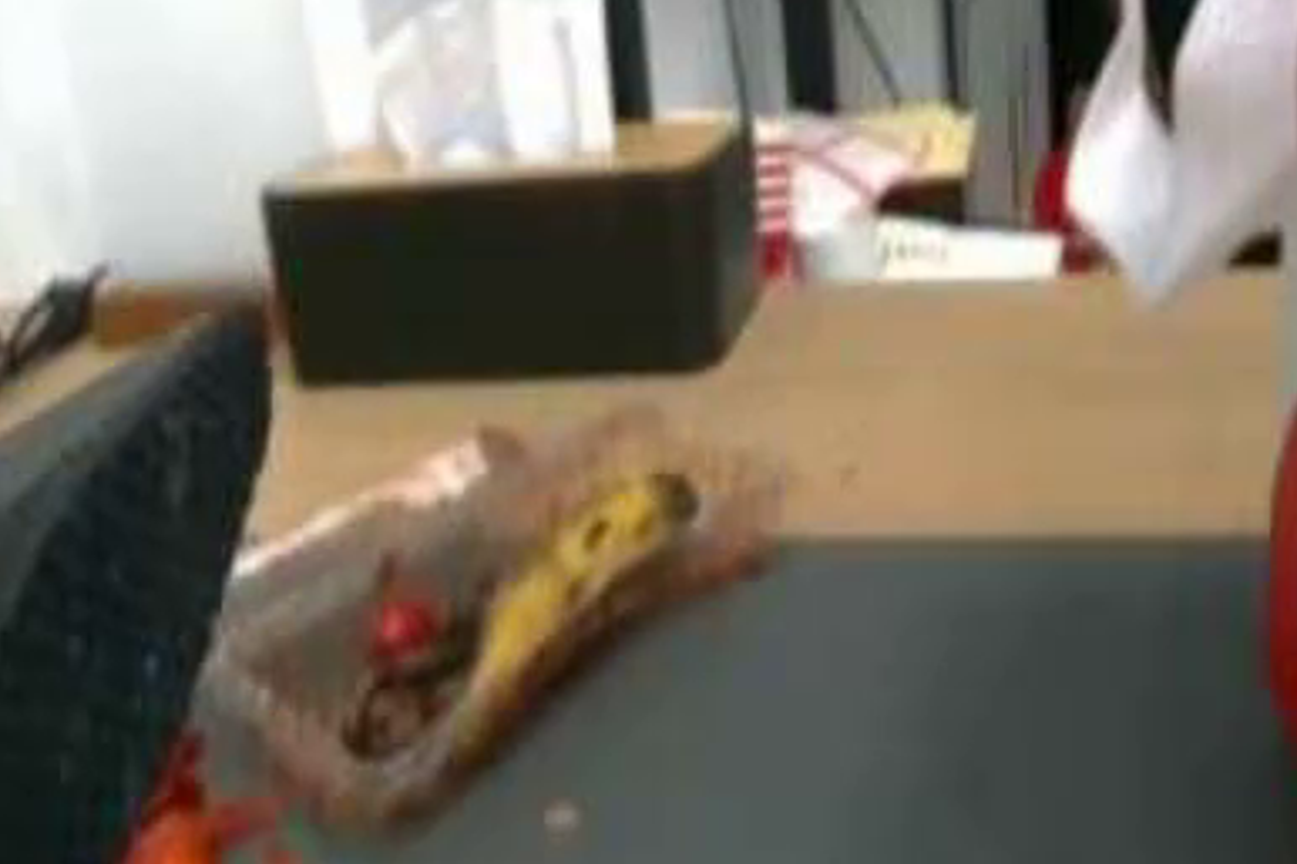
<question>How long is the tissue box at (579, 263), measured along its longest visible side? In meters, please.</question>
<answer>0.235 meters</answer>
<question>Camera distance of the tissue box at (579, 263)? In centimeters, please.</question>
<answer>77.0 centimeters</answer>
